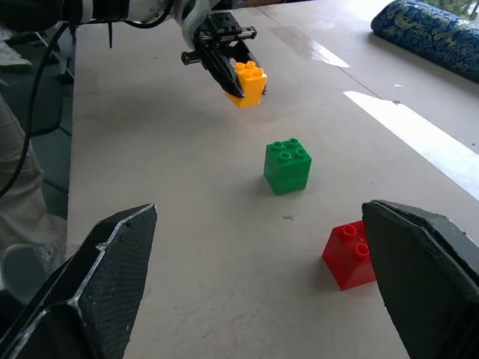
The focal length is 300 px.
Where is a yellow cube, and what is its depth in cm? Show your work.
Location: (248, 81)
Edges: (242, 107), (253, 61)
Size in the image = √((253 - 242)² + (107 - 61)²) = 47 px
Physical size ≈ 5.2 cm
Distance from the camera = focal length · physical size / size in the image = 300 · 5.2 / 47 = 33.2 cm
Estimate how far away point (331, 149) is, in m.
0.310
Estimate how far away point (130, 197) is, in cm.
26.7
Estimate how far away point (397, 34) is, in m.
0.479
